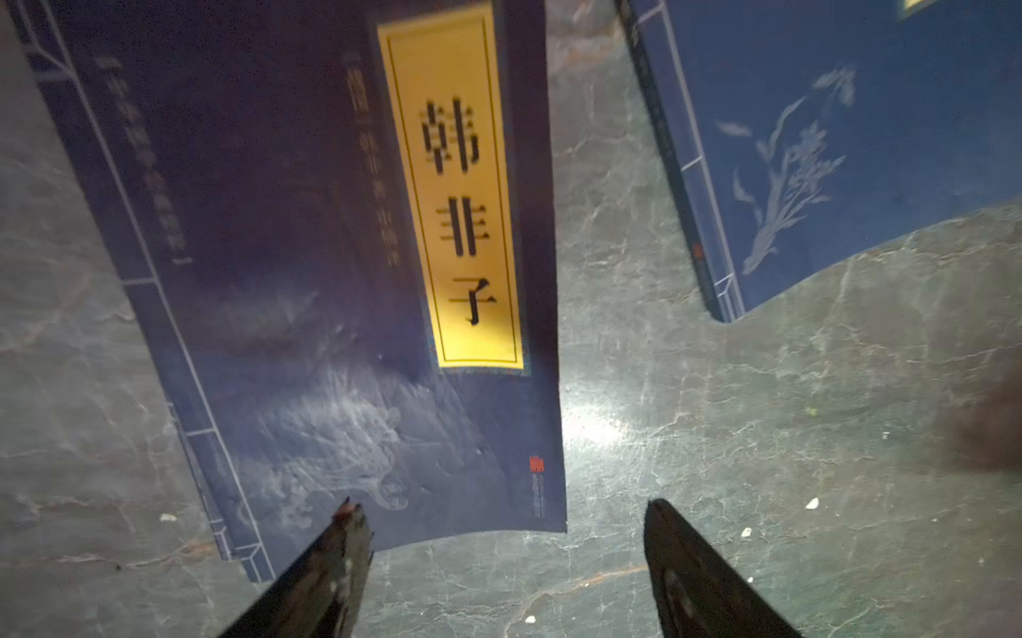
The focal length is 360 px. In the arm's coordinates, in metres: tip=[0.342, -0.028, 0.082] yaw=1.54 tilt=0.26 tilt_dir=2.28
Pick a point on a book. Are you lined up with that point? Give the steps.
Book: pixel (310, 276)
Going straight down, the gripper lands at: (477, 390)
Offset right in the image ≈ -0.057 m
Offset up in the image ≈ 0.053 m
Image right, in the arm's axes = (cos(yaw), sin(yaw)) = (cos(1.54), sin(1.54)) = (0.031, 1.000)
Image up, in the arm's axes = (-sin(yaw), cos(yaw)) = (-1.000, 0.031)
Move = offset right × image right + offset up × image up = -0.057 × (0.031, 1.000) + 0.053 × (-1.000, 0.031) = (-0.055, -0.055) m
Target = tip + move = (0.342, -0.028) + (-0.055, -0.055) = (0.287, -0.083) m
Length of the move = √((-0.055)² + (-0.055)²) = 0.078 m
Lined up (within 0.02 m)? 0.078 ≥ 0.02, so no
